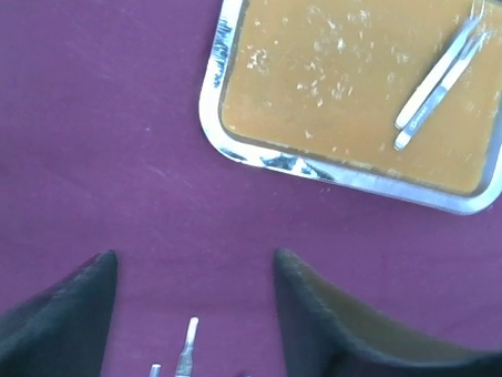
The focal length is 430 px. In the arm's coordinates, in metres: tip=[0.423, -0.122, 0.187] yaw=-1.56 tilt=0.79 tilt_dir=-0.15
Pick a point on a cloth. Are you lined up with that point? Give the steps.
Cloth: pixel (93, 160)
Spot straight below the gripper: (166, 200)
Error right in the picture ≈ -0.051 m
Error up in the picture ≈ 0.029 m
Picture right, in the arm's axes = (cos(yaw), sin(yaw)) = (cos(-1.56), sin(-1.56)) = (0.011, -1.000)
Picture up, in the arm's axes = (-sin(yaw), cos(yaw)) = (1.000, 0.011)
Move = error right × picture right + error up × picture up = -0.051 × (0.011, -1.000) + 0.029 × (1.000, 0.011) = (0.028, 0.051) m
New position = tip + move = (0.423, -0.122) + (0.028, 0.051) = (0.451, -0.071) m
Distance to move = √(0.028² + 0.051²) = 0.058 m
Lined up (within 0.02 m)? 0.058 ≥ 0.02, so no
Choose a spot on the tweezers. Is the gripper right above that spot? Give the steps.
Tweezers: pixel (474, 43)
Spot straight below the gripper: (166, 200)
Error right in the picture ≈ 0.240 m
Error up in the picture ≈ 0.122 m
Picture right, in the arm's axes = (cos(yaw), sin(yaw)) = (cos(-1.56), sin(-1.56)) = (0.011, -1.000)
Picture up, in the arm's axes = (-sin(yaw), cos(yaw)) = (1.000, 0.011)
Move = error right × picture right + error up × picture up = 0.240 × (0.011, -1.000) + 0.122 × (1.000, 0.011) = (0.125, -0.239) m
New position = tip + move = (0.423, -0.122) + (0.125, -0.239) = (0.548, -0.361) m
Distance to move = √(0.125² + (-0.239)²) = 0.270 m
Lined up (within 0.02 m)? 0.270 ≥ 0.02, so no
